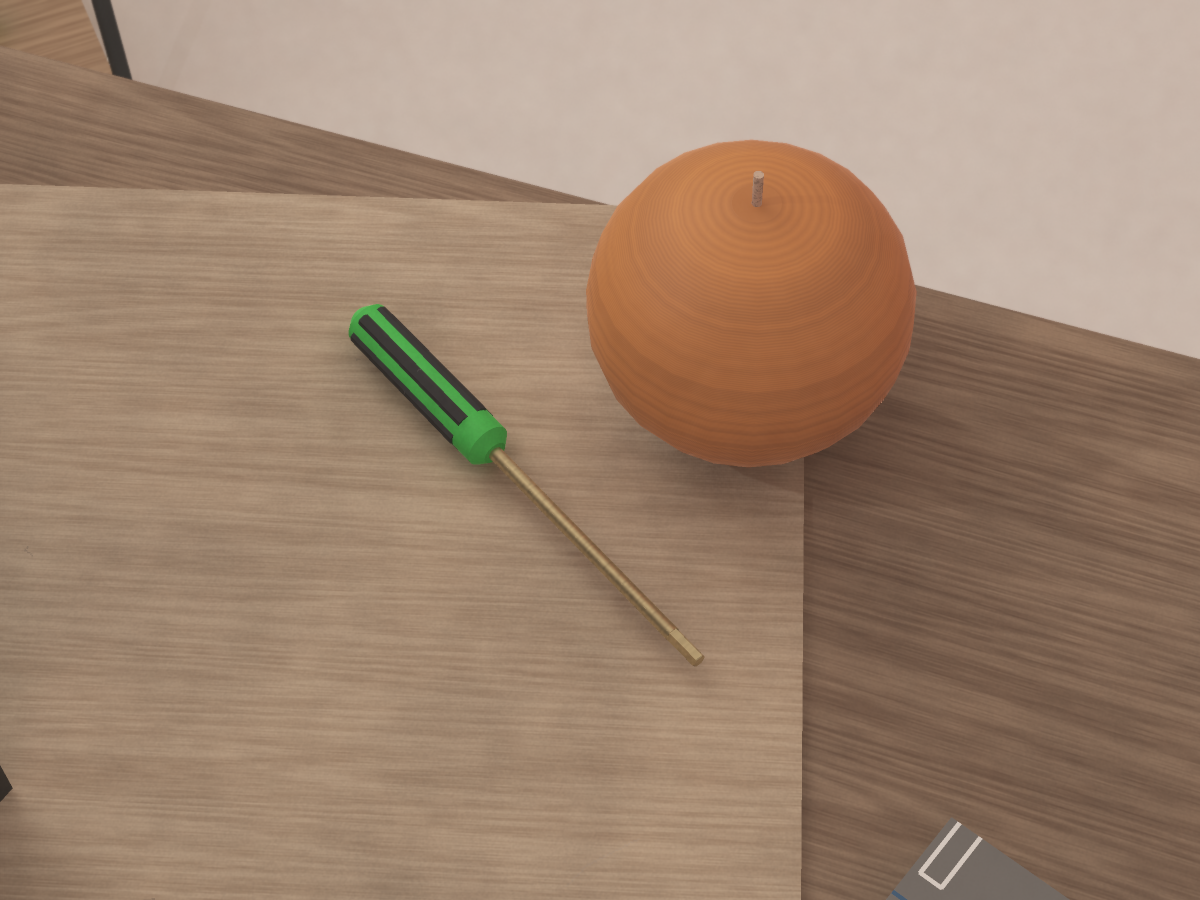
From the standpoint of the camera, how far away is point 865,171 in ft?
5.68

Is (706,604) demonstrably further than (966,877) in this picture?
Yes

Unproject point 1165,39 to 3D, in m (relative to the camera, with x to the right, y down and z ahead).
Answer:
(0.480, -0.348, 1.811)

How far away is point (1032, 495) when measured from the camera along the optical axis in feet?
1.84

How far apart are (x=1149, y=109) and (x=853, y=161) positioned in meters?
0.25

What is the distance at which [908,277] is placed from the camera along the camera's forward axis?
1.740 feet

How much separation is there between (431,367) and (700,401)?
0.285 ft

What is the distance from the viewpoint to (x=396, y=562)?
1.802 feet

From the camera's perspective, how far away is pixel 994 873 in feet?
1.60

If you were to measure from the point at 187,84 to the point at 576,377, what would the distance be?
4.253 ft

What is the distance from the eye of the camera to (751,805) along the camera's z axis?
509 mm

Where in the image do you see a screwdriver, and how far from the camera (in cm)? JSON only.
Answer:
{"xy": [482, 440], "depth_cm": 55.6}

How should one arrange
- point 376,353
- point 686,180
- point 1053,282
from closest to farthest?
point 686,180
point 376,353
point 1053,282

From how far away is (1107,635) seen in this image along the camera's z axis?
0.54 m

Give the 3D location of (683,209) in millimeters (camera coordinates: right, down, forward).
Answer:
(20, -58, 517)

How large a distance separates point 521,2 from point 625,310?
4.517ft

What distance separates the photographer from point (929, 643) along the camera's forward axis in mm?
536

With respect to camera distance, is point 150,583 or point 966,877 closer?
point 966,877
